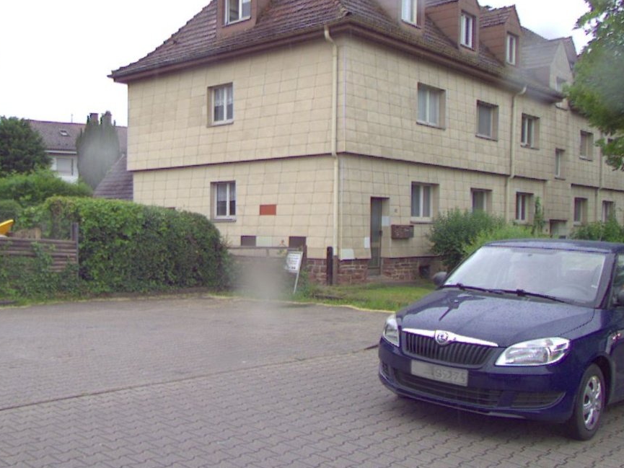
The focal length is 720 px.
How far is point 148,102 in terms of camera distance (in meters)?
22.0

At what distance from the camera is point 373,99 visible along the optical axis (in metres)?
18.7

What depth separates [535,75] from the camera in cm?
2859

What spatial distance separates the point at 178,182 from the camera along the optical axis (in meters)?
21.4

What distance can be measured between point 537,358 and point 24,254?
35.3 feet

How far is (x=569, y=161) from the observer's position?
99.1ft

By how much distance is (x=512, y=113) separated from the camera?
2568cm

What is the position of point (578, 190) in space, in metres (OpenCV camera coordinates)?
(10.30, -1.65, 31.33)

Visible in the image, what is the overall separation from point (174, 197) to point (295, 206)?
4.59 meters

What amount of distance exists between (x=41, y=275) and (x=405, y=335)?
10.0 metres

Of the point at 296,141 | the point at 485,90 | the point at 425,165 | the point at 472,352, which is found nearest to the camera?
the point at 472,352

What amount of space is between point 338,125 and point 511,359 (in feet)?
41.9

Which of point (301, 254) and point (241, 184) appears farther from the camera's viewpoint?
point (241, 184)

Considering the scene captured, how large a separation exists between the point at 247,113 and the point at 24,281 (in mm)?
8272

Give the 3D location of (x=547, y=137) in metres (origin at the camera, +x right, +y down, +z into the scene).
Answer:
(8.24, -3.34, 28.17)

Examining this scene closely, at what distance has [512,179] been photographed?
25.8m

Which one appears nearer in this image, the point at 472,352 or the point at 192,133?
the point at 472,352

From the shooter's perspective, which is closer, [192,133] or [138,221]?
[138,221]

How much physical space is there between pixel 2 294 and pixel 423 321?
983 centimetres

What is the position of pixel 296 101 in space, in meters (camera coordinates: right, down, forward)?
(-0.43, -3.24, 18.59)

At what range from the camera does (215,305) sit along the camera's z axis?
14515 mm

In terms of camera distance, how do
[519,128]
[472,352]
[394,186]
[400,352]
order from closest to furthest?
[472,352]
[400,352]
[394,186]
[519,128]

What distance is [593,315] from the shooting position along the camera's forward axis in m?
5.92
